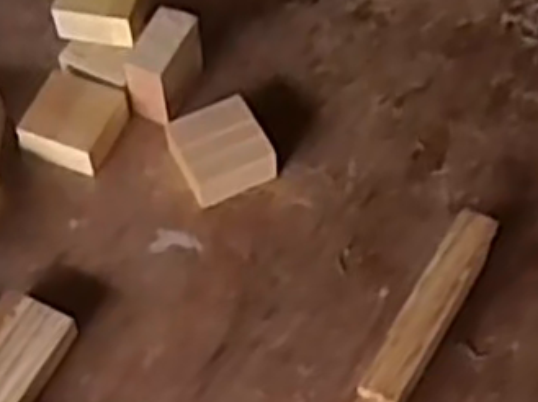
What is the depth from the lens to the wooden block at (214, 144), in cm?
75.8
